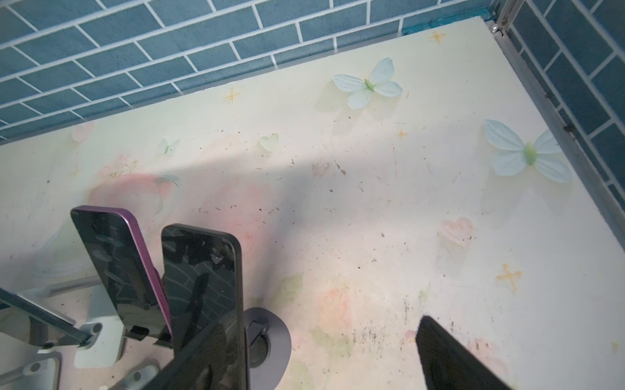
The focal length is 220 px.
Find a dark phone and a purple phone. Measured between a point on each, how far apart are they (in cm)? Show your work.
Dark phone: at (200, 252), depth: about 16.2 cm
Purple phone: at (107, 226), depth: about 20.7 cm
Offset across the image: about 11.2 cm
Depth offset = 20.7 - 16.2 = 4.5 cm
Straight-line distance = sqrt(offset across the image^2 + depth offset^2) = sqrt(11.2^2 + 4.5^2) = 12.1 cm
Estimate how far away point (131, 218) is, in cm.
20.1
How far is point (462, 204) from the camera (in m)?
0.283
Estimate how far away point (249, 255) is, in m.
0.306
